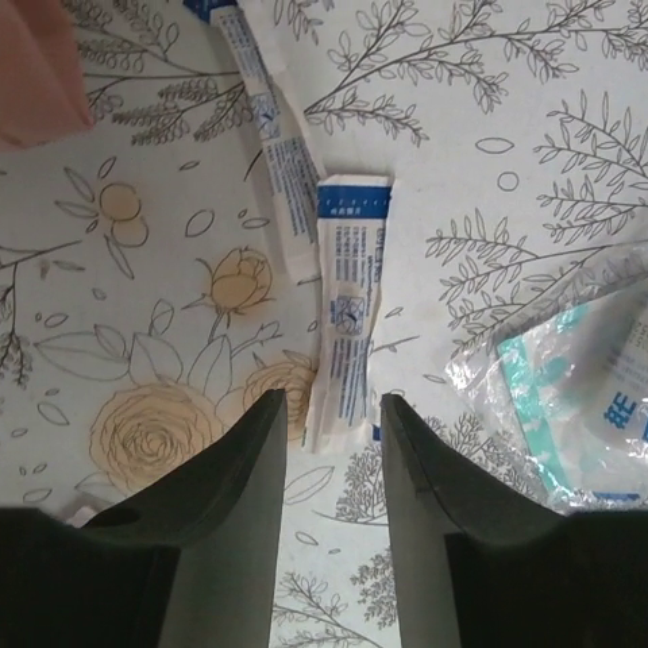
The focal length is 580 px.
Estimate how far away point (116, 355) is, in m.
0.167
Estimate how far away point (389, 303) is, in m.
0.176
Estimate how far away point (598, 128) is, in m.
0.171
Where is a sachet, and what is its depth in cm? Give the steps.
Position in the image: (350, 290)
Endpoints: (342, 439), (355, 176)
Size in the image = √((355 − 342)² + (439 − 176)²) = 263 px
Physical size ≈ 8.1 cm
Depth = focal length × physical size / size in the image = 580 × 8.1 / 263 = 17.9 cm
